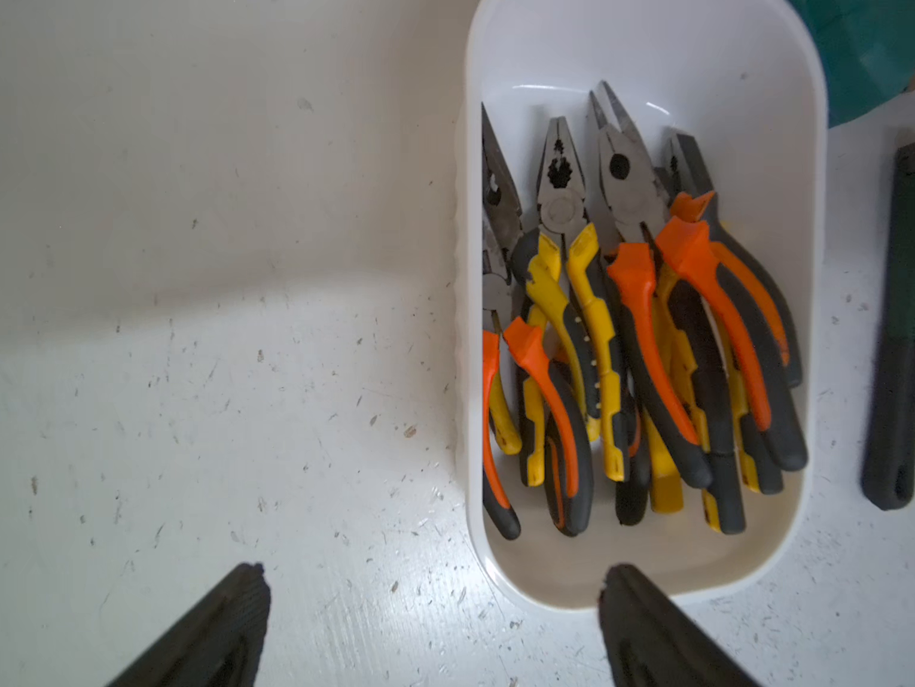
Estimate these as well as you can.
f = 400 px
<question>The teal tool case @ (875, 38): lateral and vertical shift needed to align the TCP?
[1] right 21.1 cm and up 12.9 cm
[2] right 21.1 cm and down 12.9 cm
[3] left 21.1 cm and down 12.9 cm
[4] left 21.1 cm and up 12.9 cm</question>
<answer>1</answer>
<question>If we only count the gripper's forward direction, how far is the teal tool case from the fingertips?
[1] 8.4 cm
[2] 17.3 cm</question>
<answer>2</answer>
